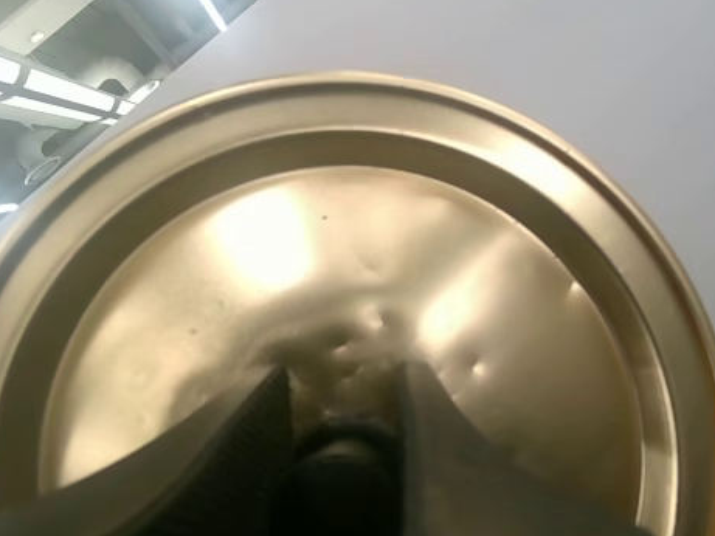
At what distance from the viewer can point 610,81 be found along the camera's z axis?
1.326ft

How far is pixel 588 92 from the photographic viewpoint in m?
0.404

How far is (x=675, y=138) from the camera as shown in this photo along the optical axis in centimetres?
41.3

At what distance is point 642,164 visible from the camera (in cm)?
41.5

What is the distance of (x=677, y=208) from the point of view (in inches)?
16.64

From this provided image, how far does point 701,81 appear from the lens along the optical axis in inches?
16.07

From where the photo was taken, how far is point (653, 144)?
41.3cm

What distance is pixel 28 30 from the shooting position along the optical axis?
0.681 meters

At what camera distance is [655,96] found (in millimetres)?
408

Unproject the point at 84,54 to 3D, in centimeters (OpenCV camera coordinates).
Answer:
(-32.8, -25.8, 74.9)
